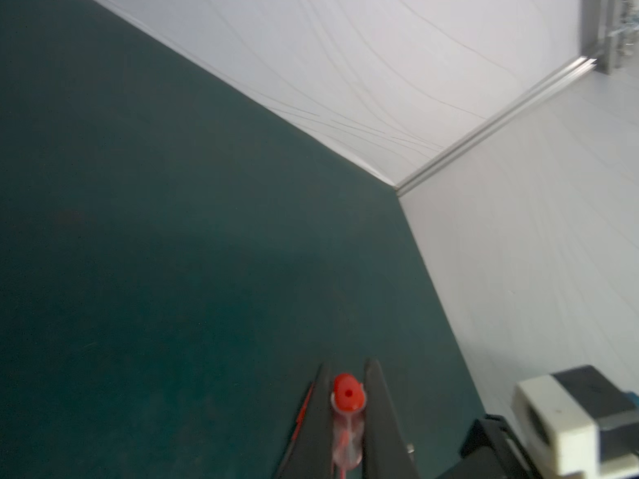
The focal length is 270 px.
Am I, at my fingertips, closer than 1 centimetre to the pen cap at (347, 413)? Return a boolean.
False
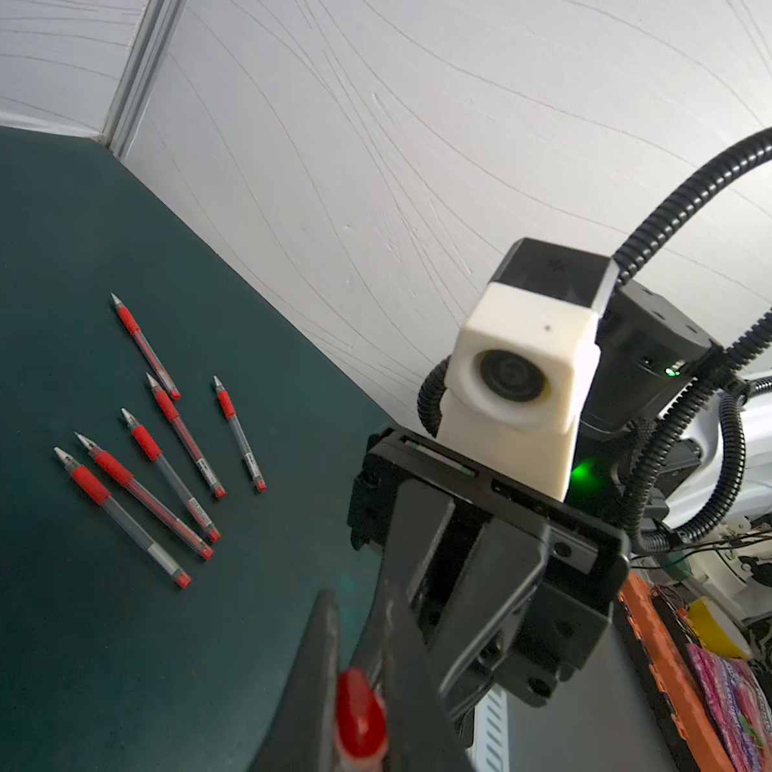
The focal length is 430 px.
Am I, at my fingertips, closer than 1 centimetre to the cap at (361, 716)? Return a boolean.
False
